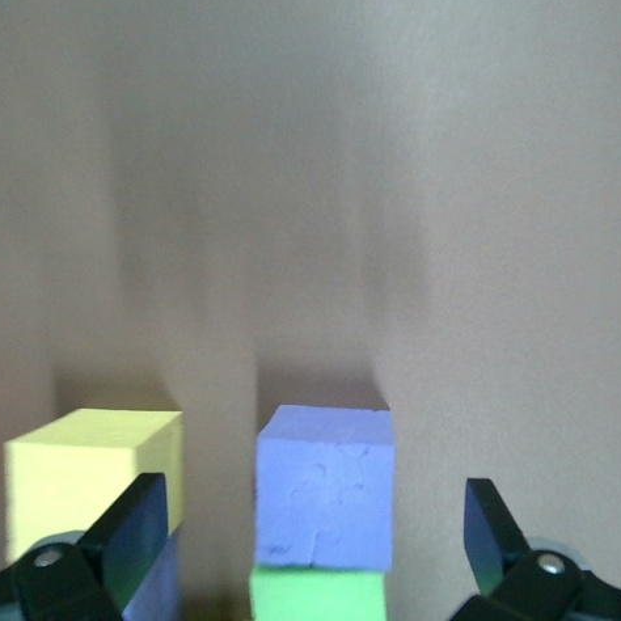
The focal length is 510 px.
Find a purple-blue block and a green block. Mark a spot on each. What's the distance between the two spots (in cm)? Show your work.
Purple-blue block: pixel (325, 457), depth ~ 21.7 cm
Green block: pixel (284, 594), depth ~ 21.8 cm
Offset in the image plane ~ 6.2 cm
Depth offset = 21.8 - 21.7 = 0.1 cm
Distance = sqrt(offset in the image plane**2 + depth offset**2) = sqrt(6.2**2 + 0.1**2) = 6.2 cm
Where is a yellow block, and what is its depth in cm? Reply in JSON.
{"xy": [70, 467], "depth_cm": 22.6}
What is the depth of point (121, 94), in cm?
27.5
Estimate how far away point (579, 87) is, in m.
0.264
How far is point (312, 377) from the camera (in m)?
0.280
